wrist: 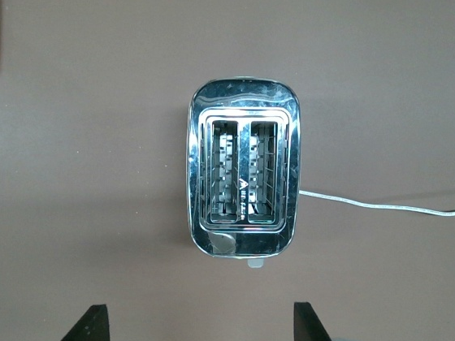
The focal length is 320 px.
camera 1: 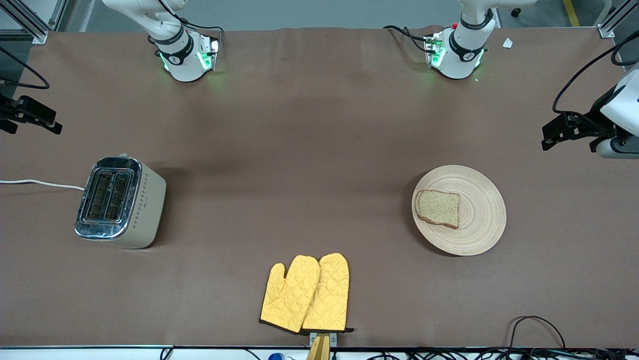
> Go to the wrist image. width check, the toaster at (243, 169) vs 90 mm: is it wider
Yes.
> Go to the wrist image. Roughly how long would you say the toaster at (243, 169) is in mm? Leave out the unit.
244
